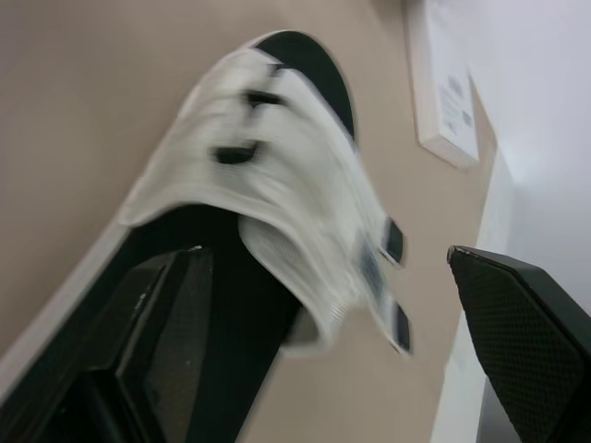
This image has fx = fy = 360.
camera range to pixel x=271, y=93: 13.5 cm
larger camera distance pixel x=404, y=24 or pixel x=128, y=283: Pixel x=404, y=24
relative depth pixel x=475, y=152 wrt pixel x=376, y=27: 6.4 cm
more distant of pixel x=252, y=178 / pixel x=508, y=315: Pixel x=252, y=178
d(pixel x=128, y=283, pixel x=475, y=152): 40.3 cm
distance between pixel x=404, y=24 and pixel x=376, y=27: 6.2 cm
